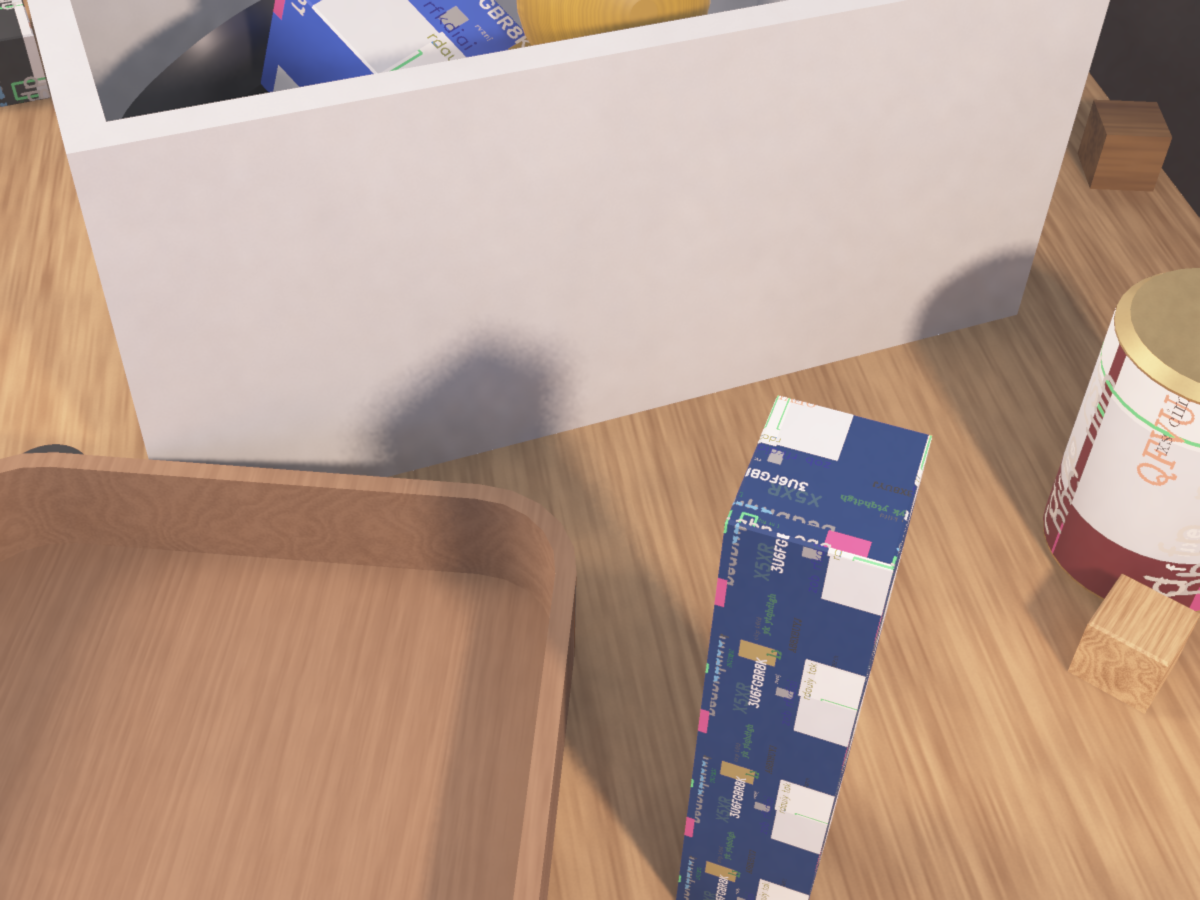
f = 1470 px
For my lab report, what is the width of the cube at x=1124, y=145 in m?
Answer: 0.043 m
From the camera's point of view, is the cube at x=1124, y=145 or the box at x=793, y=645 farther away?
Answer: the cube
